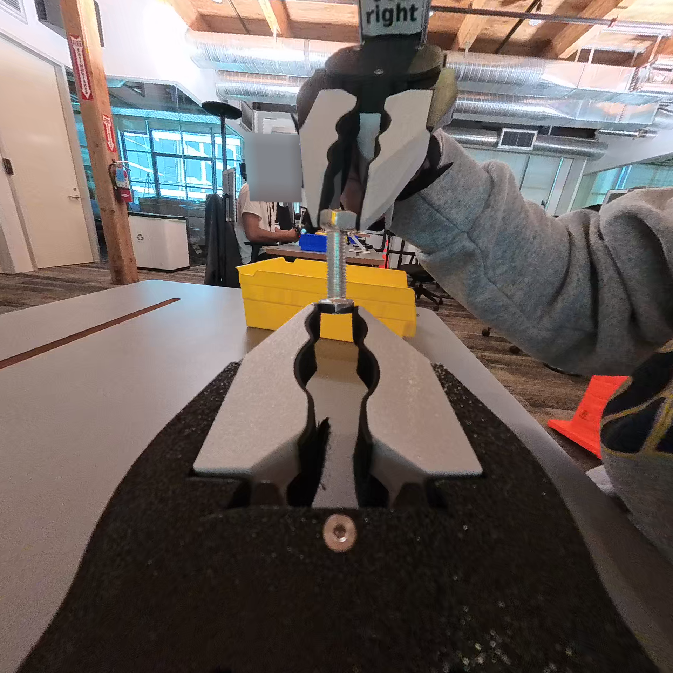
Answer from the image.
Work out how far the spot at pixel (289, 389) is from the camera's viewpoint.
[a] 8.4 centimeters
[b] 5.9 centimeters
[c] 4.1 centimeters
[a] 8.4 centimeters
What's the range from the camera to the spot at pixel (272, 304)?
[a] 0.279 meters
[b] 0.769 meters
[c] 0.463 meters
[c] 0.463 meters
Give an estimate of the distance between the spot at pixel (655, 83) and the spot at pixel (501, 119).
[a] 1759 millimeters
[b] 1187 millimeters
[a] 1759 millimeters
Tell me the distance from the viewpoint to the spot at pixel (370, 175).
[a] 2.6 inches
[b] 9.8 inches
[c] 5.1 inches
[c] 5.1 inches
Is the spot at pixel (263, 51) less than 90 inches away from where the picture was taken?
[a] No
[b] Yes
[a] No
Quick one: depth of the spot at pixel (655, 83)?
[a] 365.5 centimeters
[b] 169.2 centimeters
[a] 365.5 centimeters
